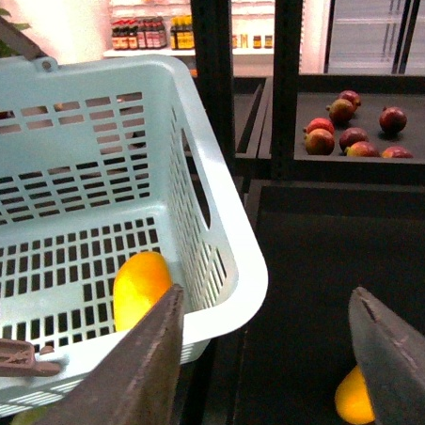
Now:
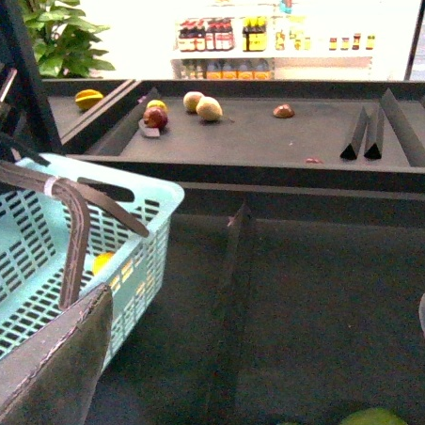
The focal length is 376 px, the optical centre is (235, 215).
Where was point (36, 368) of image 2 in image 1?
on the gripper
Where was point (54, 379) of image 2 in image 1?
on the gripper
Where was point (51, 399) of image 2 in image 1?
on the gripper
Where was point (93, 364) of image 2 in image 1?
on the gripper
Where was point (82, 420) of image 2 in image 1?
on the gripper
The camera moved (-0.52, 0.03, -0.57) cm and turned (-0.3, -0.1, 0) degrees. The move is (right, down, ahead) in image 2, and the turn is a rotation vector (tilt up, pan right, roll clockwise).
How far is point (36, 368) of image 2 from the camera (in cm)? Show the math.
In image 1: it moves with the camera, so can't triangulate
Depth ~ 6.8 cm
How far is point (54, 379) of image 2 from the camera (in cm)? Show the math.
In image 1: it moves with the camera, so can't triangulate
Depth ~ 7.2 cm
